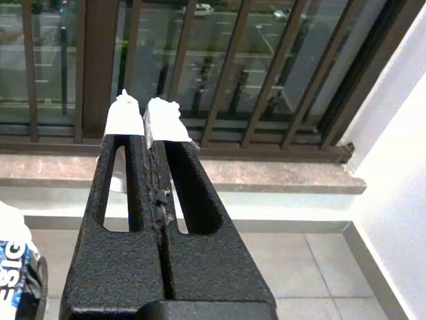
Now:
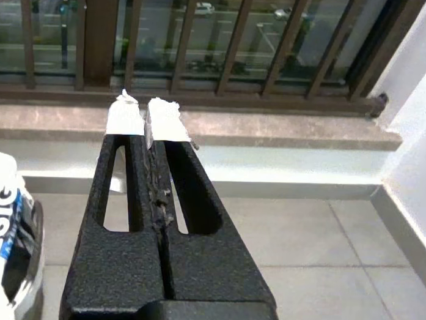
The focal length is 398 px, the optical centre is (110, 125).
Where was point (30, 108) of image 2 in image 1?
[34, 158]
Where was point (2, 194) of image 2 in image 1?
[12, 248]
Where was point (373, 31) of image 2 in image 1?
[339, 90]
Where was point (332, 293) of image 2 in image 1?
out of view
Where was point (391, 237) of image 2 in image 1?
[359, 269]
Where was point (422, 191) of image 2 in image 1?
[384, 231]
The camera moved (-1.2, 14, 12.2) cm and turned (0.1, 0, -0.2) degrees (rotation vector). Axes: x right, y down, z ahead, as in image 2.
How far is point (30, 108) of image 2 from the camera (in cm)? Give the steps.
In image 1: (34, 158)
Lens distortion: small
With the camera's turn undone = (34, 158) rotated by (-0.1, 0, 0.2) degrees = (34, 158)
Shift in y = 158 - 108 = 50 px
Pixels from centre = 158 - 125 = 33 px
Depth = (focal length · move down - pixels from centre · move ahead) / shift = (398 · 14 - 33 · 12.2) / 50 = (5572 - 402.6) / 50 = 5169.4 / 50 = 103.4 cm
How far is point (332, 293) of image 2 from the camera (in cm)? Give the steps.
In image 1: out of view, so can't triangulate
Estimated depth ≈ 97.1 cm
